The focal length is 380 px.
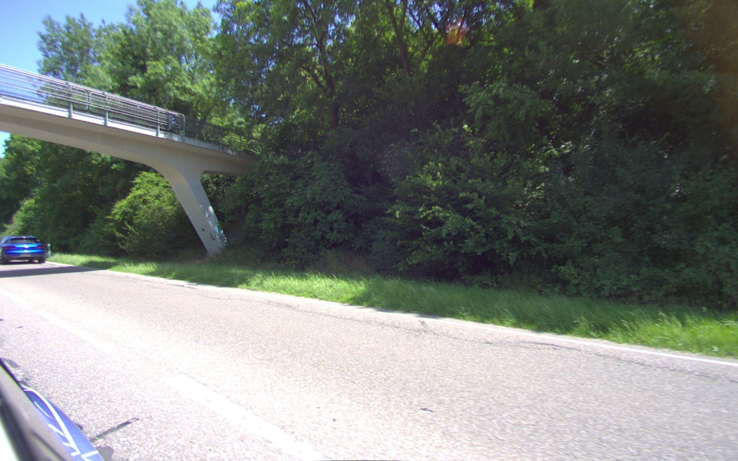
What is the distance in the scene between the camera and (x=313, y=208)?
15.0m

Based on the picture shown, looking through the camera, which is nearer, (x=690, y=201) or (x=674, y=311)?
(x=674, y=311)

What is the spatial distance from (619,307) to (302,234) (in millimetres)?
11439

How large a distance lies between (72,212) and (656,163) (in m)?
43.7

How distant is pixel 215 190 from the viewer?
83.1ft

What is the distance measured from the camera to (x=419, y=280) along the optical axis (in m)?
10.8

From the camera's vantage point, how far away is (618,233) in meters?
8.47

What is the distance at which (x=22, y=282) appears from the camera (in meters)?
13.4

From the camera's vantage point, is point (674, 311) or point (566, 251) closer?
point (674, 311)

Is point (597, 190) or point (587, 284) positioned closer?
point (587, 284)

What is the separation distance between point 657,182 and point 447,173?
14.9 ft

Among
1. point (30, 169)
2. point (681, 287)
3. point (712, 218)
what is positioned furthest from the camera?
point (30, 169)

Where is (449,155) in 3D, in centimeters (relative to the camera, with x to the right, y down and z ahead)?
(250, -210, 1118)

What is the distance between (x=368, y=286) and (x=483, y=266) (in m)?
3.71

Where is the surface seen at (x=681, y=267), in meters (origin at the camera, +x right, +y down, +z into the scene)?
(6.29, 0.74, 7.58)

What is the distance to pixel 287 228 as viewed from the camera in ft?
54.7

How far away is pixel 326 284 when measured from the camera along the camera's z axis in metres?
9.38

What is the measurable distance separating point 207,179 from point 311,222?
1437 cm

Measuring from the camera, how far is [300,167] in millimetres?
15875

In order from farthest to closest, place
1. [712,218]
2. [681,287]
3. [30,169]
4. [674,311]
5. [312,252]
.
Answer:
[30,169]
[312,252]
[712,218]
[681,287]
[674,311]

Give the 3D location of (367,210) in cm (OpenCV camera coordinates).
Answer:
(17, -71, 1467)

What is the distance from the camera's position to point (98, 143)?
1601 cm

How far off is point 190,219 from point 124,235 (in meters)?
7.72
